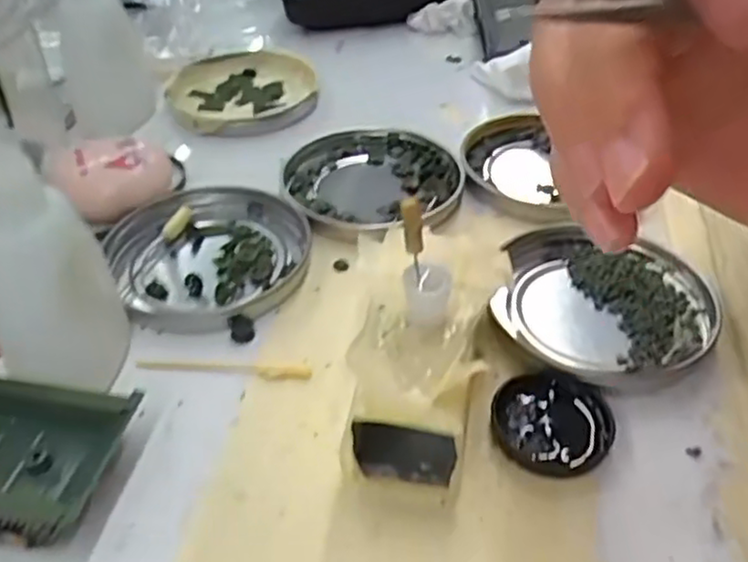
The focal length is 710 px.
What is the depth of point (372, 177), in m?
0.309
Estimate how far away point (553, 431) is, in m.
0.211
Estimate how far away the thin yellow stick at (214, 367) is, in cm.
23.5
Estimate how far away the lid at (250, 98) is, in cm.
38.1
